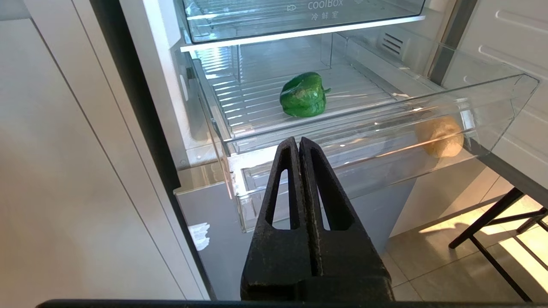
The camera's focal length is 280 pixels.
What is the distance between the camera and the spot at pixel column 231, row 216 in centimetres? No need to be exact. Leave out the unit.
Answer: 58
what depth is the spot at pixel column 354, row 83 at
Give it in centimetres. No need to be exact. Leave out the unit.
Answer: 67
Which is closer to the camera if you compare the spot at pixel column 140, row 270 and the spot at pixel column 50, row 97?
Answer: spot at pixel column 50, row 97
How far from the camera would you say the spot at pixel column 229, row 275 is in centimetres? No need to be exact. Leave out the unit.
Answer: 73
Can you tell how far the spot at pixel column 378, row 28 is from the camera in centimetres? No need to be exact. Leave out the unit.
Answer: 68
